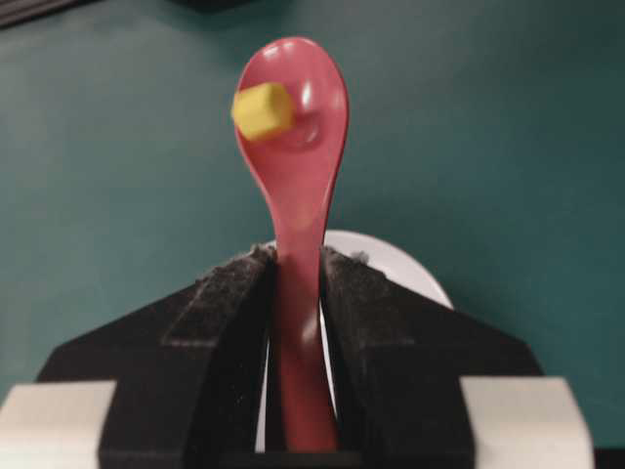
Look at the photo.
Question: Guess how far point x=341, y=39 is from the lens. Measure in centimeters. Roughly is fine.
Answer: Roughly 53 cm from the viewpoint.

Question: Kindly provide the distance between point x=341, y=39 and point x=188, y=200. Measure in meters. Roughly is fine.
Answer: Close to 0.19 m.

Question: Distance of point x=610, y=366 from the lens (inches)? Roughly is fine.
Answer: Depth: 14 in.

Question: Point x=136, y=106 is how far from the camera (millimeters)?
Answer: Point x=136, y=106 sits about 541 mm away.

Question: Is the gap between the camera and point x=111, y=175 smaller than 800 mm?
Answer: yes

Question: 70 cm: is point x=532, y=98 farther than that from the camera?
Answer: no

